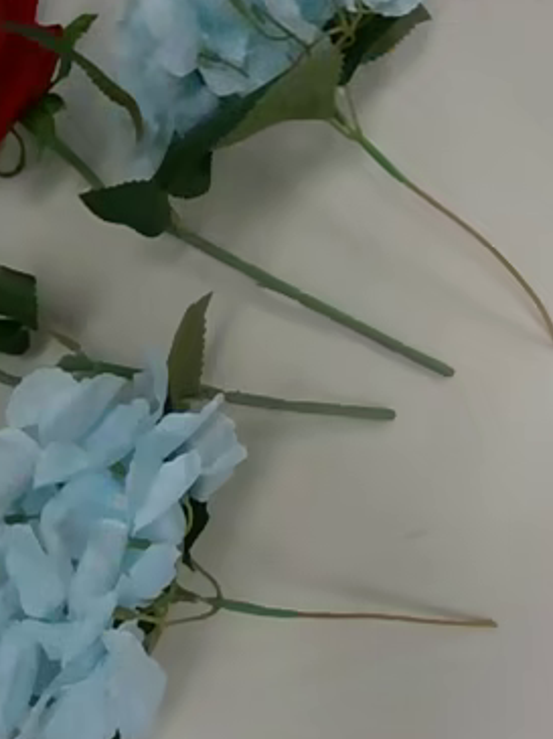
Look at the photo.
| lens-to-blue flower at (82, 580) distance | 8.8 inches. |
| camera depth of the surface at (339, 120) | 14.9 inches. |
| the surface at (499, 154) camera distance | 17.7 inches. |
| the surface at (424, 349) or the surface at (201, 697) nearer camera | The surface at (201, 697). |
| nearest to cam (the surface at (183, 598)|the surface at (493, 47)) | The surface at (183, 598). |
| the surface at (339, 288) camera distance | 16.0 inches. |
